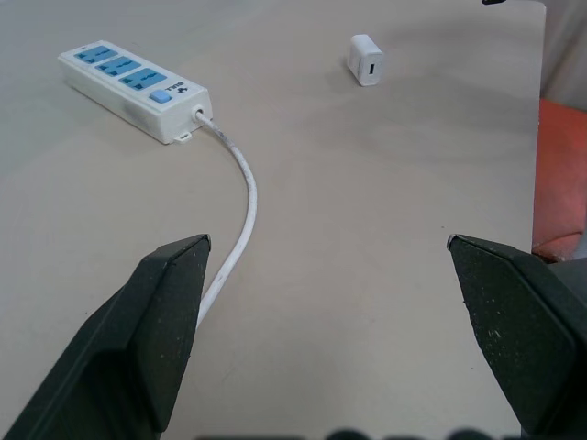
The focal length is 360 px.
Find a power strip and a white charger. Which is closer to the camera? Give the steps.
Power strip: pixel (156, 100), depth ≈ 30.0 cm
White charger: pixel (365, 57), depth ≈ 36.5 cm
Depths: 30.0 < 36.5
Closer to the camera: power strip
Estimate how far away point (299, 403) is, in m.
0.179
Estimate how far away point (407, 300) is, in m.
0.217
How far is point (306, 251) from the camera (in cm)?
24.1
